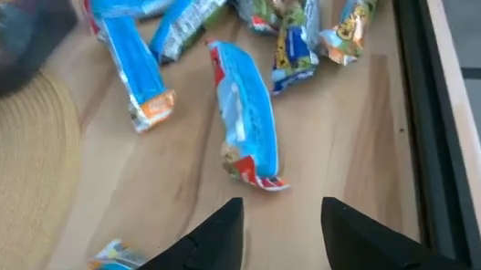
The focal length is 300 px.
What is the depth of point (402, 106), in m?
0.205
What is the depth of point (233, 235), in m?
0.080
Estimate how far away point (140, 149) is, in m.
0.207
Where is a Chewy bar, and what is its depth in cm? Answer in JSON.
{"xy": [153, 98], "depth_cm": 20.3}
